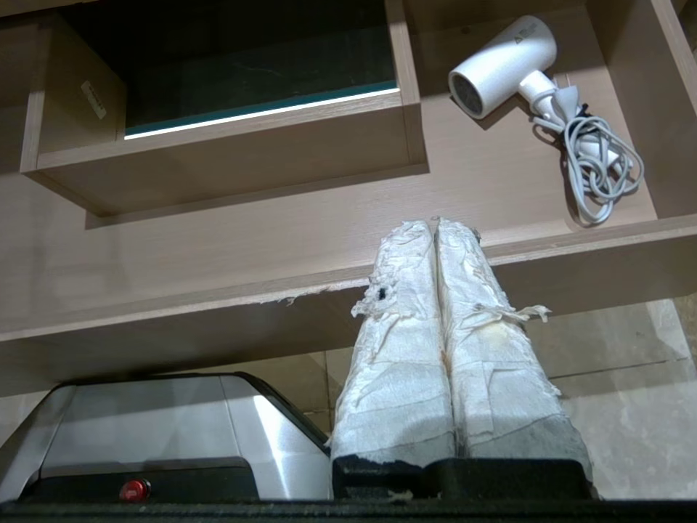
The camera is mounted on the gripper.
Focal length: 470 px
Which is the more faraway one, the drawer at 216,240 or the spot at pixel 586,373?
The spot at pixel 586,373
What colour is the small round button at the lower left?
Red
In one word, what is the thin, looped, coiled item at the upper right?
Cord
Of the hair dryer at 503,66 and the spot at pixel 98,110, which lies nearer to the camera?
The hair dryer at 503,66
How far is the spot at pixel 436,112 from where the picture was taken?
About 55.9cm
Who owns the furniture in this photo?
The photo can't show who owns the furniture.
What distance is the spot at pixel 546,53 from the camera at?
About 50.9cm
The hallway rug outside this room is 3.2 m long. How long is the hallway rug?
3.2 m
